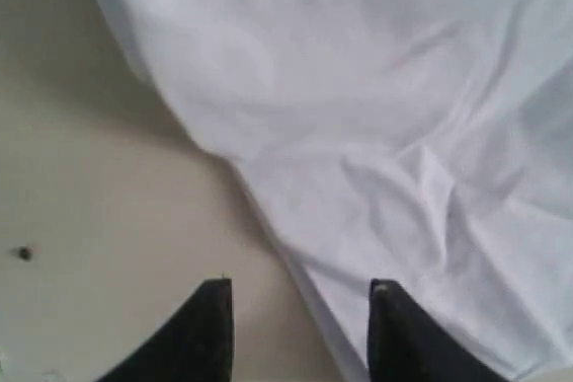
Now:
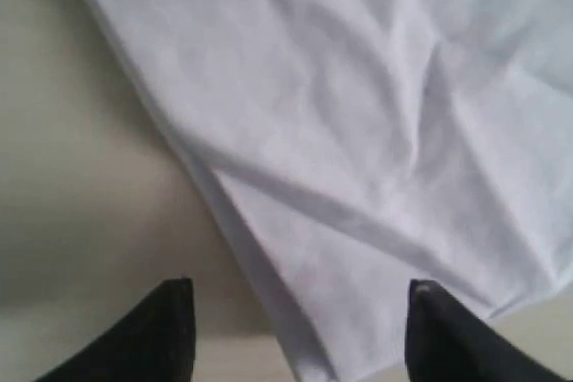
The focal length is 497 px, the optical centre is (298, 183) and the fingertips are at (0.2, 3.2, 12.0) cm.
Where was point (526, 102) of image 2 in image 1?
[526, 221]
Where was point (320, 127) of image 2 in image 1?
[375, 240]
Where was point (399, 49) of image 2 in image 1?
[427, 191]
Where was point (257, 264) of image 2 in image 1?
[332, 331]
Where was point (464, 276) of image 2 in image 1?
[489, 346]
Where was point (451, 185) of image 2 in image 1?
[473, 280]
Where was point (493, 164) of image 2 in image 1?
[504, 263]
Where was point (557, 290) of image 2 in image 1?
[572, 361]
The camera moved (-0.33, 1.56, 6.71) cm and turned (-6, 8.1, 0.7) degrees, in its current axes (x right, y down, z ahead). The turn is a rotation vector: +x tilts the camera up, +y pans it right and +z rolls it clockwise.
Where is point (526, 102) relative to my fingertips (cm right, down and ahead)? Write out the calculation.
Same point in image 1: (526, 221)
Lens distortion: small
With the camera's turn undone = (526, 221) rotated by (6, -8.1, -0.7) degrees = (445, 166)
Disparity in x = 445 - 526 = -81 px
Pixels from centre = 445 - 298 = 147 px
Depth = (focal length · move right - pixels from centre · move ahead) / disparity = (497 · (-0.33) - 147 · 6.71) / (-81) = (-164.01 - 986.37) / (-81) = -1150.38 / (-81) = 14.2 cm
Right of the camera = (x - centre x) · depth / focal length = (526 - 298) · 14.2 / 497 = 6.5 cm
Down from the camera = (y - centre y) · depth / focal length = (102 - 183) · 14.2 / 497 = -2.3 cm
From the fingertips = (right, down, depth) - fingertips = (6.5, -2.3, 14.2) - (0.2, 3.2, 12.0) = (6.3, -5.5, 2.2) cm
Is that point where the fingertips would close? no
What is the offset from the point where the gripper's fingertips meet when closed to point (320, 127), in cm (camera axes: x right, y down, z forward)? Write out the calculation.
Same point in image 1: (375, 240)
Lens distortion: small
With the camera's turn undone = (375, 240) rotated by (6, -8.1, -0.7) degrees = (304, 187)
Disparity in y = 187 - 127 = 60 px
Pixels from centre = 187 - 183 = 4 px
Depth = (focal length · move down - pixels from centre · move ahead) / disparity = (497 · 1.56 - 4 · 6.71) / 60 = (775.32 - 26.84) / 60 = 748.48 / 60 = 12.5 cm
Right of the camera = (x - centre x) · depth / focal length = (320 - 298) · 12.5 / 497 = 0.6 cm
Down from the camera = (y - centre y) · depth / focal length = (127 - 183) · 12.5 / 497 = -1.4 cm
From the fingertips = (right, down, depth) - fingertips = (0.6, -1.4, 12.5) - (0.2, 3.2, 12.0) = (0.4, -4.6, 0.5) cm
Is that point where the fingertips would close? no
